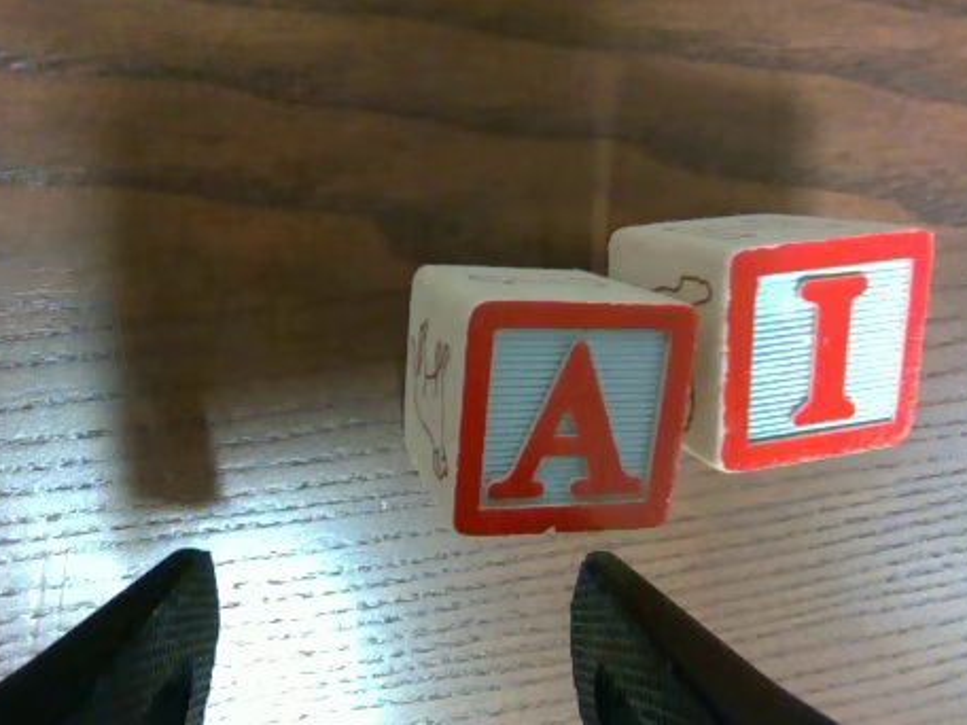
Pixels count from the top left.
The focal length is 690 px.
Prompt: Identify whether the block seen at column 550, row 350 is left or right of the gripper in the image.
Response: right

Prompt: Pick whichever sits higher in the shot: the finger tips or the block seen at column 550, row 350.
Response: the block seen at column 550, row 350

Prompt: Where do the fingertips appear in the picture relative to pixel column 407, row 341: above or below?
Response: below

